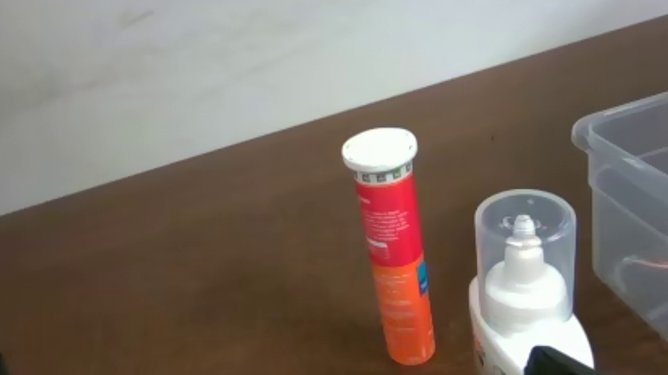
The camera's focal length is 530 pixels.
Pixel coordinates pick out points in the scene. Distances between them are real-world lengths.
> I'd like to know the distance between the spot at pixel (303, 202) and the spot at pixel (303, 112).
Looks like 181 millimeters.
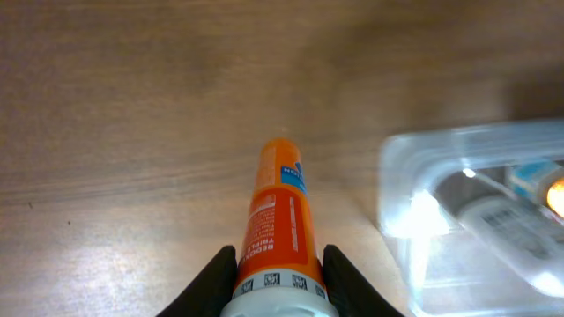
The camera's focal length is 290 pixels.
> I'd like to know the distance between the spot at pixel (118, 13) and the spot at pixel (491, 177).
Looks like 377 millimeters.
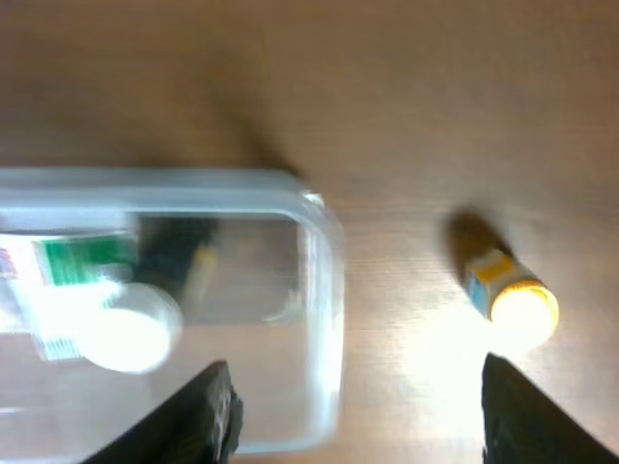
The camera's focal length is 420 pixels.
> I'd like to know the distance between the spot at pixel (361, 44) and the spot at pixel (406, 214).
Looks like 110 millimeters.
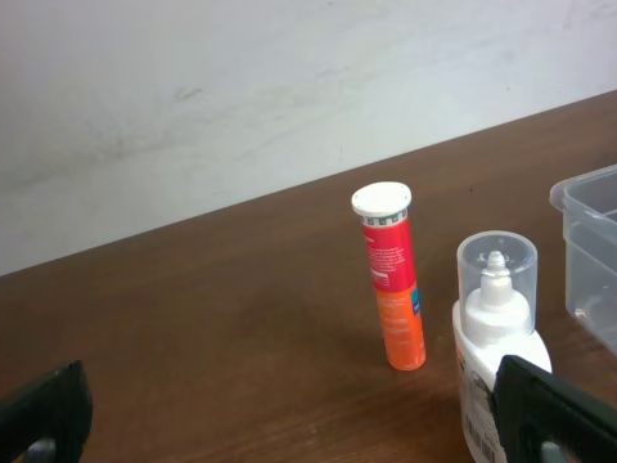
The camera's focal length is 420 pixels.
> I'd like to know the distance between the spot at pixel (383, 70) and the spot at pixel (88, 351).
Looks like 507 millimeters.
